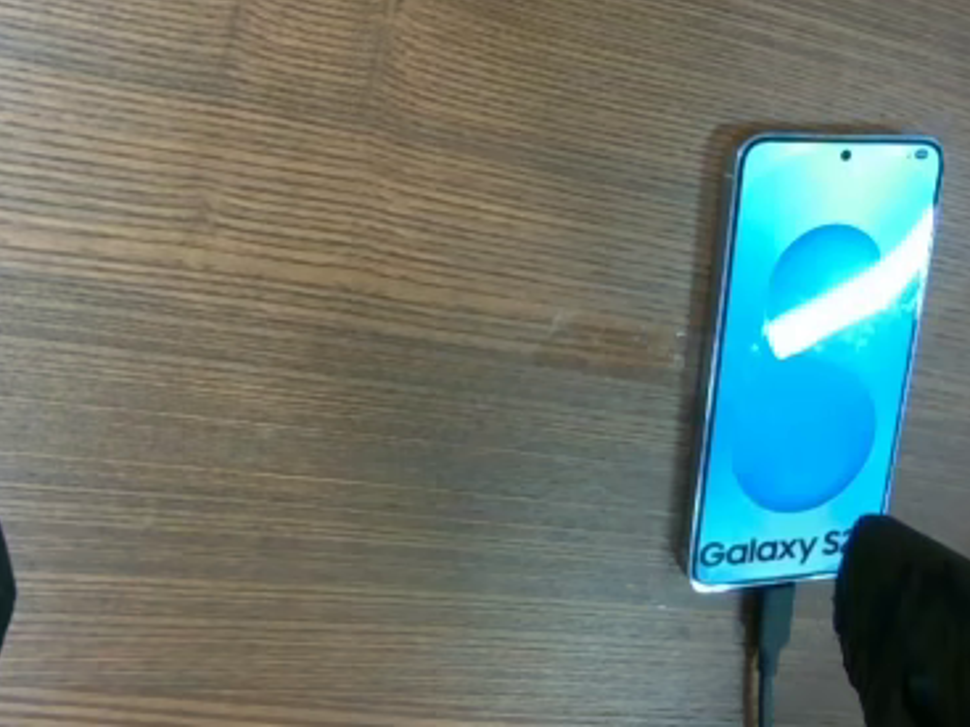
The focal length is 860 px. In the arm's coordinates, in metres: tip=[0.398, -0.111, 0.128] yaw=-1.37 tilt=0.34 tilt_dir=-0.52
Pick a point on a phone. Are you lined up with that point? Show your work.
Phone: at (839, 194)
Where the gripper would land: (314, 275)
Error right in the picture: about 0.153 m
Error up in the picture: about 0.020 m
Picture right, in the arm's axes = (cos(yaw), sin(yaw)) = (cos(-1.37), sin(-1.37)) = (0.199, -0.980)
Picture up, in the arm's axes = (-sin(yaw), cos(yaw)) = (0.980, 0.199)
Move = error right * picture right + error up * picture up = 0.153 * (0.199, -0.980) + 0.020 * (0.980, 0.199) = (0.050, -0.146) m
Target = tip + move = (0.398, -0.111) + (0.050, -0.146) = (0.448, -0.257) m
Length of the move = sqrt(0.050^2 + (-0.146)^2) = 0.154 m
Lined up (within 0.02 m)? 0.154 >= 0.02, so no
